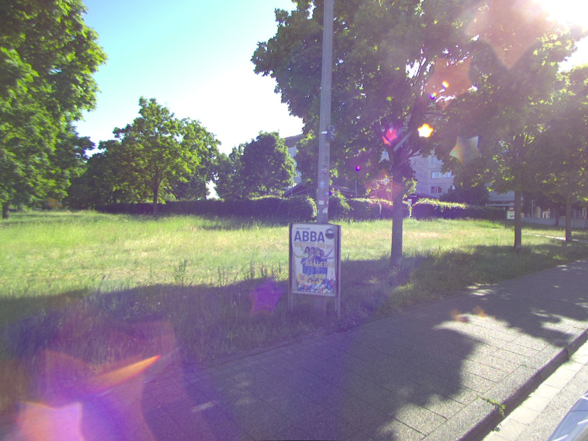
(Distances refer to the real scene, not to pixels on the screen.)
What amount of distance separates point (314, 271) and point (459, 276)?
320 centimetres

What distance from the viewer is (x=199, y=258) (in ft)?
32.8

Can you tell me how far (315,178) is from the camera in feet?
104

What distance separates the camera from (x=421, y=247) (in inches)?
554

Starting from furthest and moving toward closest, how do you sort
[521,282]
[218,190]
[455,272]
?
[218,190] → [455,272] → [521,282]

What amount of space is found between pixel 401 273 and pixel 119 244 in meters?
9.91

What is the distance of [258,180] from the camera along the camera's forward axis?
36563mm

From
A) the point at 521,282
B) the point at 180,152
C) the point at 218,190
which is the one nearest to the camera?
the point at 521,282

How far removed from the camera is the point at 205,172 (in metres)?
45.2

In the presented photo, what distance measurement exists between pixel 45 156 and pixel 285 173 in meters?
19.9

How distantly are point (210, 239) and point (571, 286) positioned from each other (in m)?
11.2

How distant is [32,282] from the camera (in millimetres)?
6513

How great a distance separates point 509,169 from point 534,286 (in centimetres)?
785

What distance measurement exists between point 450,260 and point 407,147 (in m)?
3.43

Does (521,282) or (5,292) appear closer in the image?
(5,292)

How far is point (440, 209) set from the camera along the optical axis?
3973cm

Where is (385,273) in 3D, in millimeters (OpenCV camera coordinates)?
(2018, 1123, 7985)

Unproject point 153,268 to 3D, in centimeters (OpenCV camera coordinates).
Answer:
(-335, 111, 880)

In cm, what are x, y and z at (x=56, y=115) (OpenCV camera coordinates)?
(-515, -220, 801)

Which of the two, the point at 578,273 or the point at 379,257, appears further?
the point at 379,257

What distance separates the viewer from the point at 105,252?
36.4ft

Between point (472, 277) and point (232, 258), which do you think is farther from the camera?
point (232, 258)

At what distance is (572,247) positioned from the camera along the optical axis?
1582 centimetres
